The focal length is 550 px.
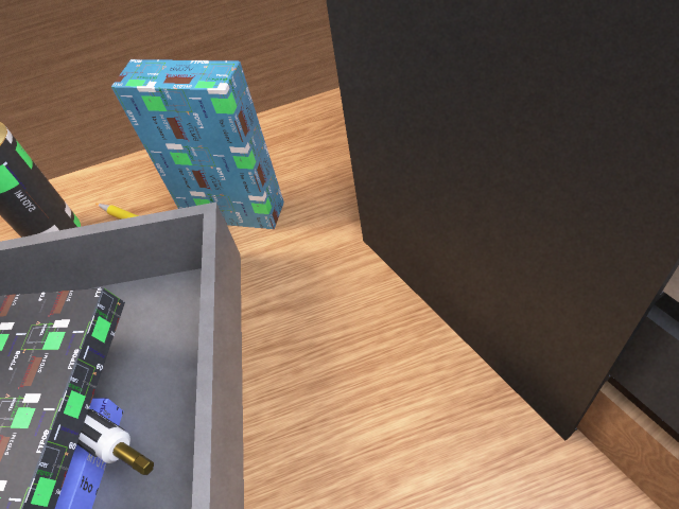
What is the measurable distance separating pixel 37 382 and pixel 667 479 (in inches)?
15.94

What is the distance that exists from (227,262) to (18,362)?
6.63 inches

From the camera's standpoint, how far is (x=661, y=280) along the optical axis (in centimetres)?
22.3

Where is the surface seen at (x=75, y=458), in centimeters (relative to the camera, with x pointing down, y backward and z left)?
(14.5, -38.8, 18.8)

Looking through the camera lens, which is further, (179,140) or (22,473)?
(179,140)

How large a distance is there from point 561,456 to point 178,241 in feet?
1.137

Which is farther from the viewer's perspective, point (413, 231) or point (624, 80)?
point (413, 231)

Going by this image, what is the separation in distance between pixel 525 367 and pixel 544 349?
0.040 meters

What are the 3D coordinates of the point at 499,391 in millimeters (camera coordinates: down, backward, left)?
(103, -409, -120)

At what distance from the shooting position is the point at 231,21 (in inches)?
102.81

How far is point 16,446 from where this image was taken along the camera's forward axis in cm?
35.0

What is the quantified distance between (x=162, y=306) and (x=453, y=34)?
0.356 meters

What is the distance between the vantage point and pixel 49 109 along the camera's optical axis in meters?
2.369

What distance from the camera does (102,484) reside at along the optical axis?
0.403m

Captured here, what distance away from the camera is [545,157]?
241 millimetres

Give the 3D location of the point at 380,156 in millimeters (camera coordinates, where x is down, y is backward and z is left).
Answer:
(-68, -381, -29)

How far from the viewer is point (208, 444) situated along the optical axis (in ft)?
1.104

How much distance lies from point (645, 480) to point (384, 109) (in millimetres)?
284

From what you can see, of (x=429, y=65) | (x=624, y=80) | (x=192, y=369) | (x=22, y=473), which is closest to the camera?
(x=624, y=80)

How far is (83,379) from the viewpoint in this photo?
0.375m

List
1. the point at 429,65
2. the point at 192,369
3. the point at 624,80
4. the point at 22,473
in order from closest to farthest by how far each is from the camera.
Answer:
the point at 624,80, the point at 429,65, the point at 22,473, the point at 192,369

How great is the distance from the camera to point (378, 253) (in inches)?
19.53

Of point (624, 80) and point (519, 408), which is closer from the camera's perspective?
point (624, 80)
